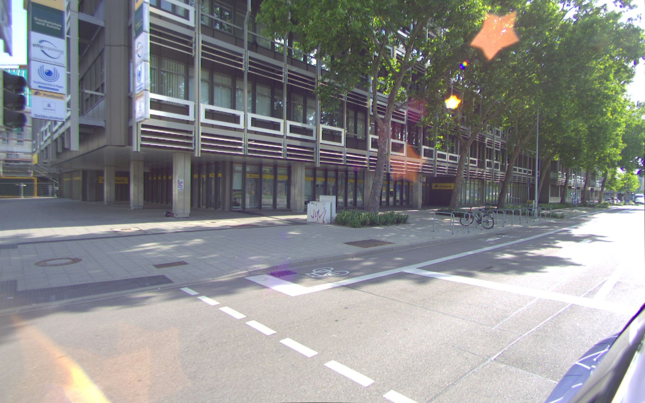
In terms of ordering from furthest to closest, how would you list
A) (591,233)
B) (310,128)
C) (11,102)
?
(310,128), (591,233), (11,102)

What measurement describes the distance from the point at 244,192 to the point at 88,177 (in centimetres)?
1902

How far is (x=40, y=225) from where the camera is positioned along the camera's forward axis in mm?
11949

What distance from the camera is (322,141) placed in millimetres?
20476

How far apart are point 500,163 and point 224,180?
3912cm

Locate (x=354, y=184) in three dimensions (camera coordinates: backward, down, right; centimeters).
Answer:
(-2916, -113, 317)

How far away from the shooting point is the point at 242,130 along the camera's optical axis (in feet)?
55.6

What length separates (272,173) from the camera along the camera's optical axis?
76.9 feet

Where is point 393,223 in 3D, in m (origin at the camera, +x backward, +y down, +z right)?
(-16.72, 1.23, 3.76)

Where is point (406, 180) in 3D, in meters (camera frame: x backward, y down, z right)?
(-35.07, -1.69, 9.33)

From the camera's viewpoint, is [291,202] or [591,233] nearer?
[591,233]

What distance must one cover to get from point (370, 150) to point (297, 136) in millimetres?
8081

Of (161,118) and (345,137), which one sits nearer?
(161,118)

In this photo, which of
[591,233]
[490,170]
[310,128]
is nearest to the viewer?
[591,233]

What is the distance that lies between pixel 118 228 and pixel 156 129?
14.0 feet

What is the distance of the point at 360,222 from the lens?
585 inches

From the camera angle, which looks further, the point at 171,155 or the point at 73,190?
the point at 73,190

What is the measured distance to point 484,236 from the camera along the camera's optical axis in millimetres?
13380

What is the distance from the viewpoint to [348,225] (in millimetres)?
14996

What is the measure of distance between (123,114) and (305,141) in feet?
30.3

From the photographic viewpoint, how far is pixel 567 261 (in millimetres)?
8150

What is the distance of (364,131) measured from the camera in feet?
83.4

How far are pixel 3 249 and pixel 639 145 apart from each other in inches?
2500
